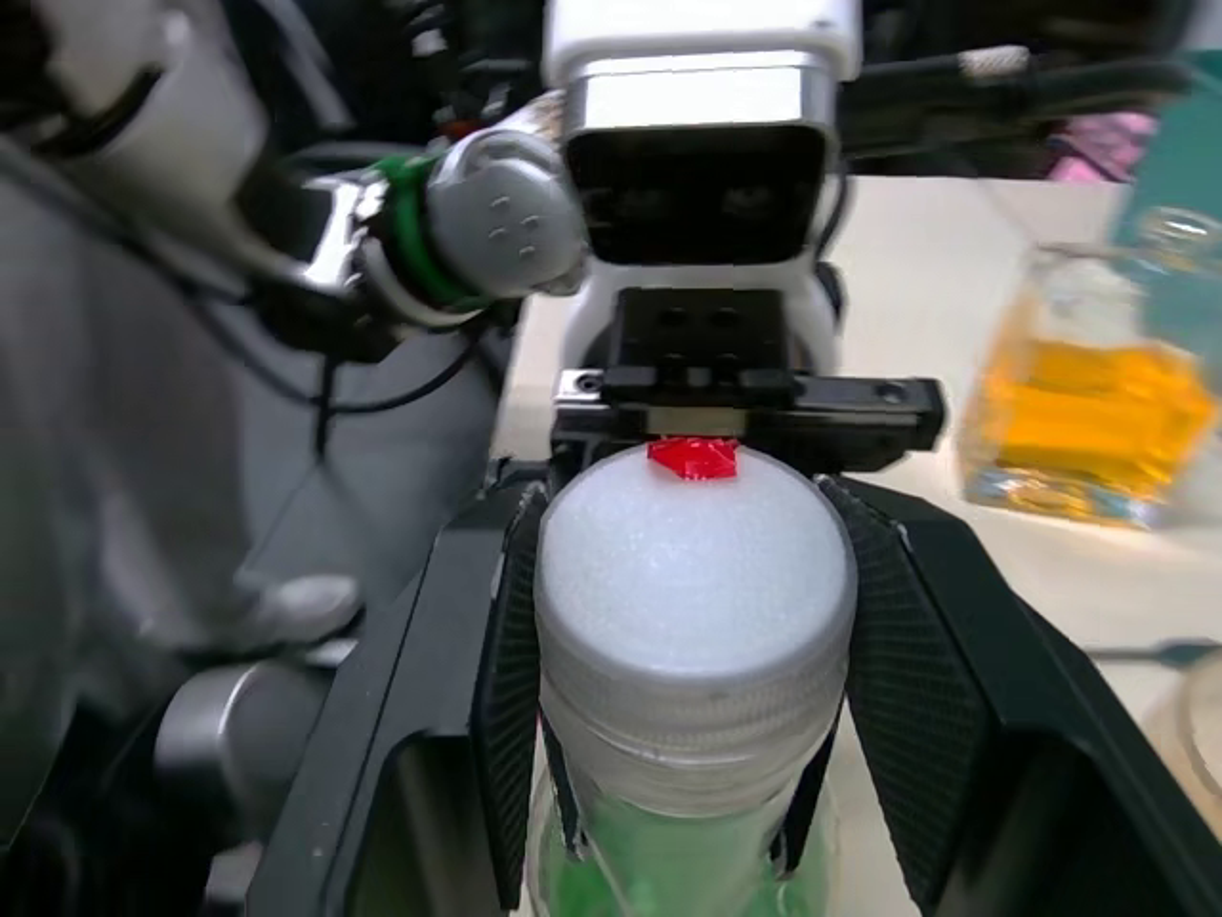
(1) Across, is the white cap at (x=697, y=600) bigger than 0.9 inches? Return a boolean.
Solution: True
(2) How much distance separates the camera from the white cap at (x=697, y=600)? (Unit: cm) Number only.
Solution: 7.8
